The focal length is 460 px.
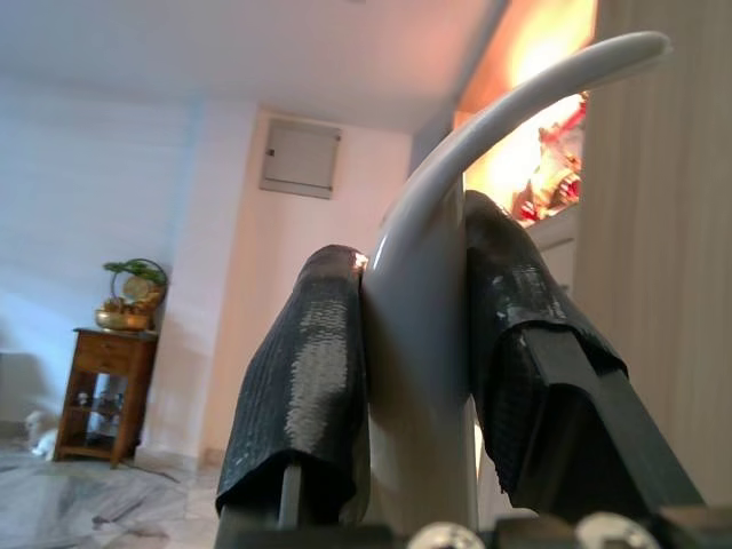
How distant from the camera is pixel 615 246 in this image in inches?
36.08

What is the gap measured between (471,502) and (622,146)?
1043mm

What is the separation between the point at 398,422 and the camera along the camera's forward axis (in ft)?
0.263

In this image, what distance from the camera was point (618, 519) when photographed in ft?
0.224

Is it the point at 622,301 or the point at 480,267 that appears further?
the point at 622,301

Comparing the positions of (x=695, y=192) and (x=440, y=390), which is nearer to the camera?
(x=440, y=390)

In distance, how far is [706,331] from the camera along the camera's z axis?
80.5 cm

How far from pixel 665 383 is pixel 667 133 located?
478 mm

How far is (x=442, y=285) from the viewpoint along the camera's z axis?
0.244ft

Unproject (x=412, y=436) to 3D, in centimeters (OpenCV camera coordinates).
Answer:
(0.8, 3.0, 8.0)

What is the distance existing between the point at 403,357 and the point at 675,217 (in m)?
0.967

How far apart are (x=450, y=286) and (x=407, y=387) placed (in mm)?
19

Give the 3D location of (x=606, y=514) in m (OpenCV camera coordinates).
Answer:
(0.040, 0.041, 0.076)

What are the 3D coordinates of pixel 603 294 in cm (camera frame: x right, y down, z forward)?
(48.4, 5.7, 93.2)

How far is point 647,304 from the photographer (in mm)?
880

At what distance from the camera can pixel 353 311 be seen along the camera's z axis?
7.0 cm

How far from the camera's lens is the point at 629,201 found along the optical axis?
920mm

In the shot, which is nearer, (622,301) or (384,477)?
(384,477)

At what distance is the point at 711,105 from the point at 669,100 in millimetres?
82

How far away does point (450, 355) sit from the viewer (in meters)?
0.077

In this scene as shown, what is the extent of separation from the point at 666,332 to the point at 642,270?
0.406ft
